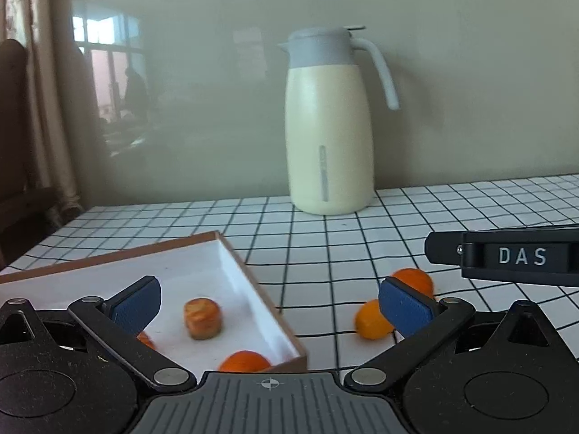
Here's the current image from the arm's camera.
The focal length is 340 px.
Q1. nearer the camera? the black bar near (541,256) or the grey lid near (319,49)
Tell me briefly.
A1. The black bar, by the look of it.

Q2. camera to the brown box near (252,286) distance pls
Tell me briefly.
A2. Around 0.258 meters.

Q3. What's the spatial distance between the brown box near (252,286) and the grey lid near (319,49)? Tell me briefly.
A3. About 0.328 meters apart.

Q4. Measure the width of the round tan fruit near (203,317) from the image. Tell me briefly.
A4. About 0.032 meters across.

